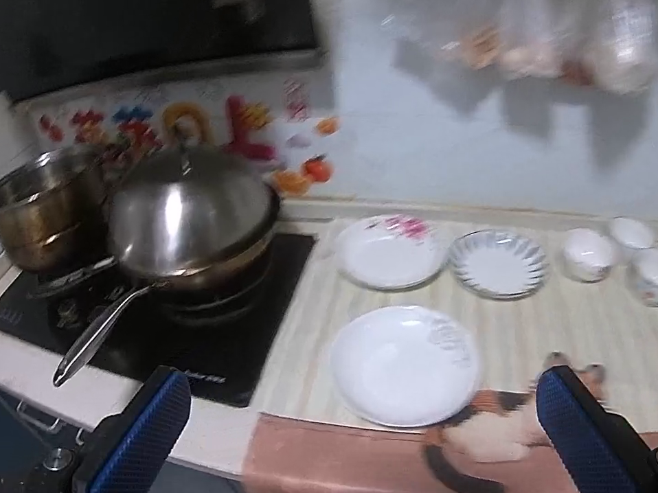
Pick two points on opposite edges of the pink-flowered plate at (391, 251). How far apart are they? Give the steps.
True size ≈ 22.1 cm
Opposite edges: (337, 255), (446, 250)
Size in pixels = √((446 - 337)² + (255 - 250)²) = 109 px
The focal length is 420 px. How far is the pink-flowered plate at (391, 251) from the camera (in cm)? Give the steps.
Distance = focal length · true size / size in pixels = 420 · 22.1 / 109 = 85.2 cm
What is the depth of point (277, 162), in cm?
90.3
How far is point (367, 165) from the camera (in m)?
0.89
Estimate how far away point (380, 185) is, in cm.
91.2
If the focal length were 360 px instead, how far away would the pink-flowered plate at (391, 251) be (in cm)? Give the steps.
Distance = focal length · true size / size in pixels = 360 · 22.1 / 109 = 73.0 cm
